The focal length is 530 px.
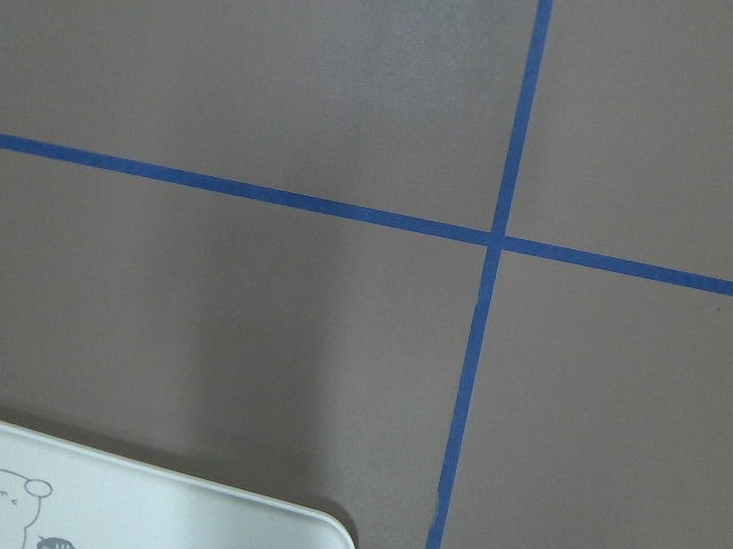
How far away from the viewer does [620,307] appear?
14.47 inches

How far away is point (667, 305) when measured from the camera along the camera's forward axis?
0.367 metres

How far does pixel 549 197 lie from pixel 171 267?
10.56 inches

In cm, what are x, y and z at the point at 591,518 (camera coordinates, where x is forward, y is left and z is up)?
(36.9, -15.7, -17.3)

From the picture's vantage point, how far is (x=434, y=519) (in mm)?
369

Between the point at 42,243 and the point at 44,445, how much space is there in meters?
0.141

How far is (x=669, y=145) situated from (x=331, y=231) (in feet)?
0.796

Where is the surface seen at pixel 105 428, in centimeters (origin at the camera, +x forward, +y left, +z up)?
(37.1, 18.3, -11.0)

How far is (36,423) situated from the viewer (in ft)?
1.215

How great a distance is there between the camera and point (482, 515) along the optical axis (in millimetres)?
369

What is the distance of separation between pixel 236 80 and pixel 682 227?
0.327 meters

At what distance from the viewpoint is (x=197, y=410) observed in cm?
37.0

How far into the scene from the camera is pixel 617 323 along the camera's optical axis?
0.368 m

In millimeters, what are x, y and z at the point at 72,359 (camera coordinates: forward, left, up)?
(371, 206, -61)

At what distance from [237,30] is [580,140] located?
0.251m

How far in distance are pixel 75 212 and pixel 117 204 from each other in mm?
31

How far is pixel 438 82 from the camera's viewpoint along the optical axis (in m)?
0.368

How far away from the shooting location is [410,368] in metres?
0.369
